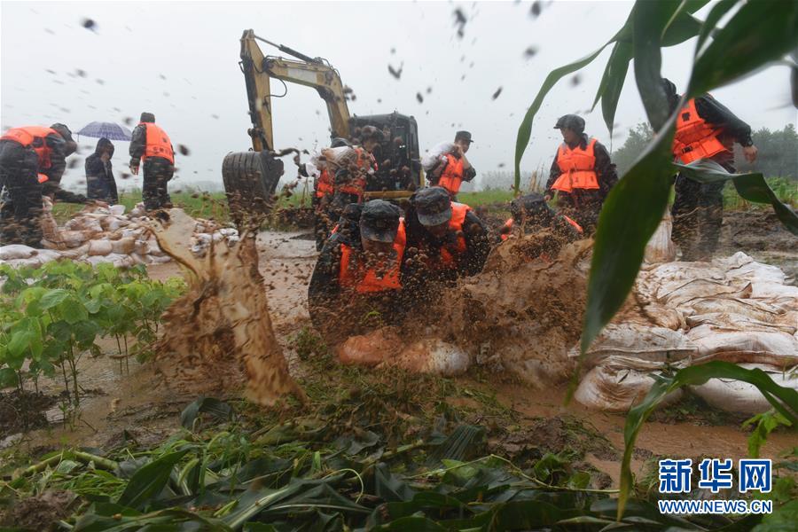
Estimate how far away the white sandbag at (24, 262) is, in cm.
520.7
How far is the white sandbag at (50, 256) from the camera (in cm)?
552.7
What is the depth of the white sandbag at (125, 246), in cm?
669.5
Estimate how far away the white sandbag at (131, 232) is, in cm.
684.4
